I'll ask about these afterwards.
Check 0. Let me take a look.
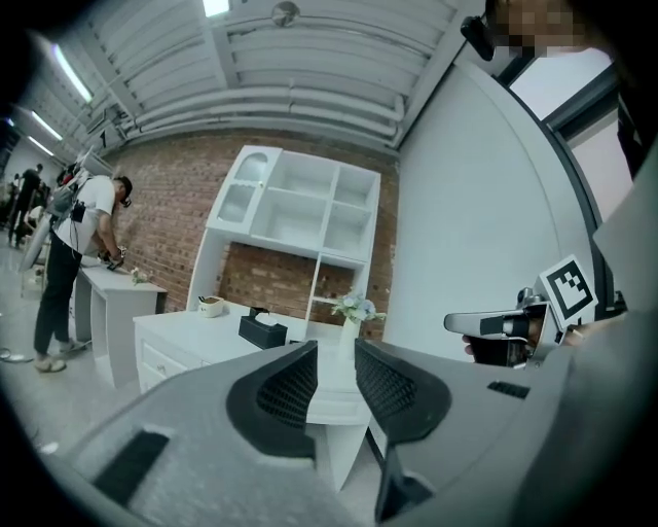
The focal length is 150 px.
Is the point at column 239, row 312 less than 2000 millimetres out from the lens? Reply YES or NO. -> YES.
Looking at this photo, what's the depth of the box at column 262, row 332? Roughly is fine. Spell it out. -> Five hundred eighty-eight millimetres.
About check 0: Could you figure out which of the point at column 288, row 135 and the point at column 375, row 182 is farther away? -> The point at column 288, row 135.
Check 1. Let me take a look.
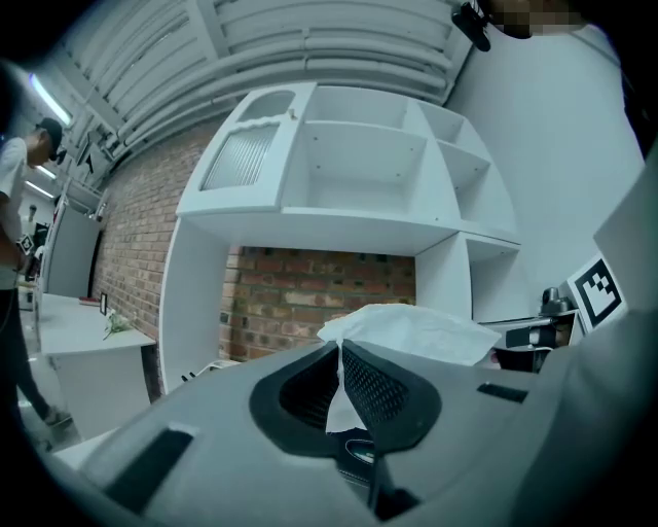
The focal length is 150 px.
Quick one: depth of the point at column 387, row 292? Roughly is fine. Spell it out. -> Five hundred fifty-seven millimetres.
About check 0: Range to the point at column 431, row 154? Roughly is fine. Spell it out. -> Eight hundred eighty-four millimetres.
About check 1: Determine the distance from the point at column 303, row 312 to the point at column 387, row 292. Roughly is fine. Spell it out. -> Three hundred fifteen millimetres.
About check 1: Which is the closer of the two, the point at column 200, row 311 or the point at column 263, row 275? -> The point at column 200, row 311.
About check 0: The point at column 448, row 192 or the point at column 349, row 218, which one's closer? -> The point at column 448, row 192.
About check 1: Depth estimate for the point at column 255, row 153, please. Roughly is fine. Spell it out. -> Three hundred twenty-three millimetres.
